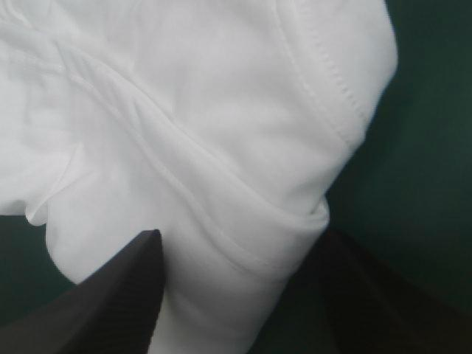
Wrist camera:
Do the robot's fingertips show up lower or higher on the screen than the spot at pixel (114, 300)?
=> higher
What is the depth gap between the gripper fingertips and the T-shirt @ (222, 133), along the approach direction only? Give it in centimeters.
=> 0.6
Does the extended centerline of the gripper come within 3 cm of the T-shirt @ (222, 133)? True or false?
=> false
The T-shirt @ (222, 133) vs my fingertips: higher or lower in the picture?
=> higher
